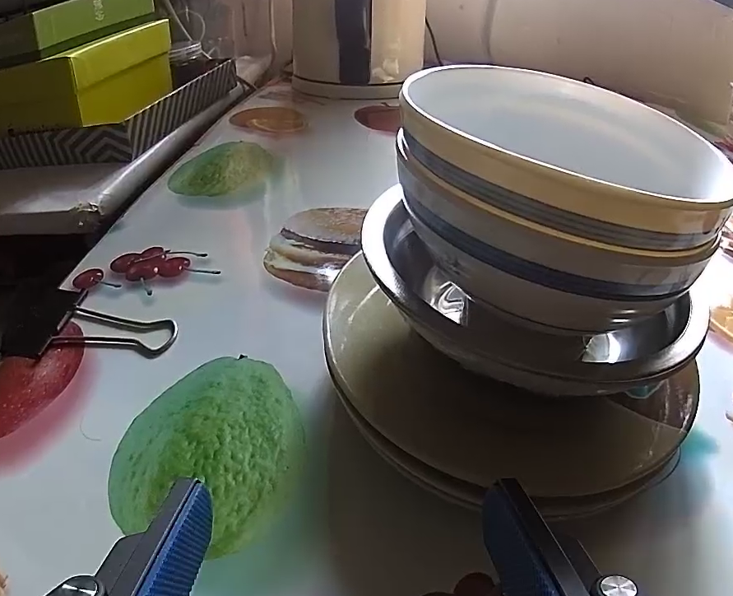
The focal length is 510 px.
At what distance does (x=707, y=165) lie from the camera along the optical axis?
14.2cm

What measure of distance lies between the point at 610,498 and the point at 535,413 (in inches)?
1.46

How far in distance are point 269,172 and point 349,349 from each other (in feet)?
0.72

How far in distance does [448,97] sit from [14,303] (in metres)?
0.65

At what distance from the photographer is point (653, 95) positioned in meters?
0.66

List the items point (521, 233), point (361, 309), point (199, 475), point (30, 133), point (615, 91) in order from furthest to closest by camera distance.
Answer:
point (615, 91) > point (30, 133) > point (361, 309) > point (199, 475) > point (521, 233)

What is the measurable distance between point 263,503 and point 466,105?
0.513 feet

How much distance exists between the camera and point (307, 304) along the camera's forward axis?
23.9 cm

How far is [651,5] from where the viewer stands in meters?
0.58

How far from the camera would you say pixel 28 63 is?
0.34 meters

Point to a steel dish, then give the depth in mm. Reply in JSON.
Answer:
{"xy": [526, 346], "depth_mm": 136}

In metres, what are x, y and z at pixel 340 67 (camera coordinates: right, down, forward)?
(-0.023, -0.234, 0.472)

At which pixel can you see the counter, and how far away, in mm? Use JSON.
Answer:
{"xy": [331, 547], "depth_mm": 147}

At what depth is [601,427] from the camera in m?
0.15

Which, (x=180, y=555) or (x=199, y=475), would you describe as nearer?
(x=180, y=555)

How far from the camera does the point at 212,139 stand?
1.324ft

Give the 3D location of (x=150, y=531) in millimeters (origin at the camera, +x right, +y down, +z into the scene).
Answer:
(-43, 46, 87)

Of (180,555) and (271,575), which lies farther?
(271,575)

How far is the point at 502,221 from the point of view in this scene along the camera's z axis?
0.12m
